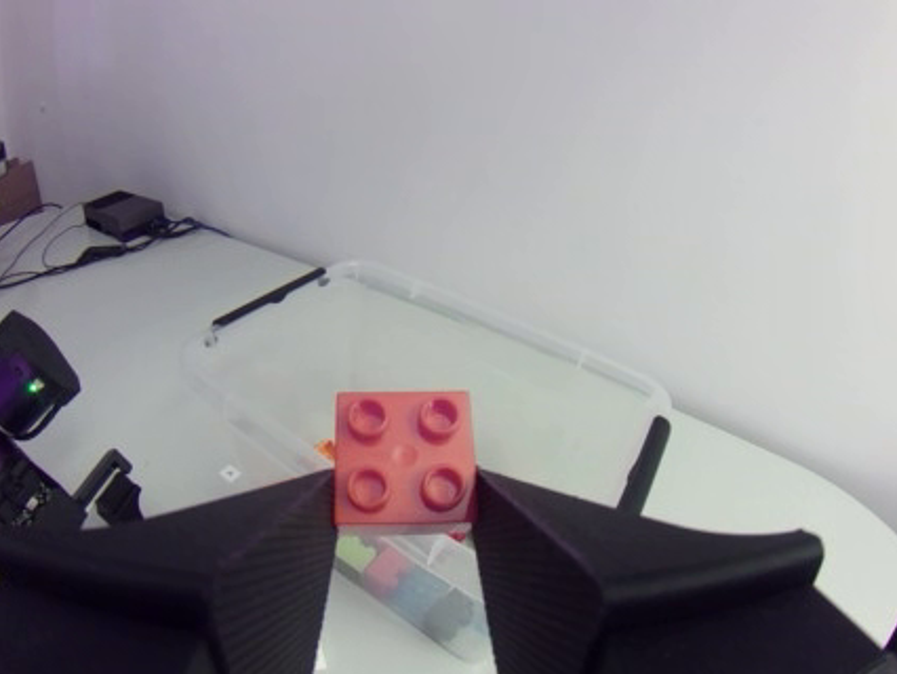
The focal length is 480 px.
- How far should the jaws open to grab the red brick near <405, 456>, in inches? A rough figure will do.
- 1 inch.
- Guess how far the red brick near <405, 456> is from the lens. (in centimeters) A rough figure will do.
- 10 centimeters.
